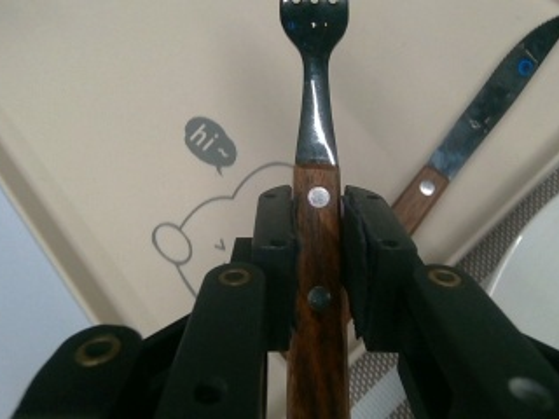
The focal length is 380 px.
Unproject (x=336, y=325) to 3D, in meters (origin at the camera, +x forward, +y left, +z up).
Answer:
(0.088, -0.013, -0.027)

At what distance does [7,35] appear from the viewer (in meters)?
0.22

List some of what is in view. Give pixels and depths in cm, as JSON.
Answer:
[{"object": "fork", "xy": [317, 131], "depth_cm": 9.9}]

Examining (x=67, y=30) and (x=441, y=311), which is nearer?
(x=441, y=311)

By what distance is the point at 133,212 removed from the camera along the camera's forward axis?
0.18 m

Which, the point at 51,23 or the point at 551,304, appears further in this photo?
the point at 51,23

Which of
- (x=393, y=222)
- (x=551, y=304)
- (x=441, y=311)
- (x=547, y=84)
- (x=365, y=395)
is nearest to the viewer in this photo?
(x=441, y=311)

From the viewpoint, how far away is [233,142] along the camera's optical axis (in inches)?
7.14

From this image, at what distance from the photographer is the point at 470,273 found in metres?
0.15

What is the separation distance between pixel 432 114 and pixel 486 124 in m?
0.02

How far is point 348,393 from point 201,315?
4.5 cm

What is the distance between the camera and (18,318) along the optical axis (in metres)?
0.17

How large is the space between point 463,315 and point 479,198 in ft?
0.38

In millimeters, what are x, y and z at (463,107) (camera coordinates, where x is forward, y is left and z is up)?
(172, -85, 47)

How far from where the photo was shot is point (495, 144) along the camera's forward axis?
16.6 centimetres

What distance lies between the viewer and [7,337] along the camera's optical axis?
0.17 meters

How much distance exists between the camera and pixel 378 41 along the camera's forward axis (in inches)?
7.37

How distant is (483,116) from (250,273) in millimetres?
144
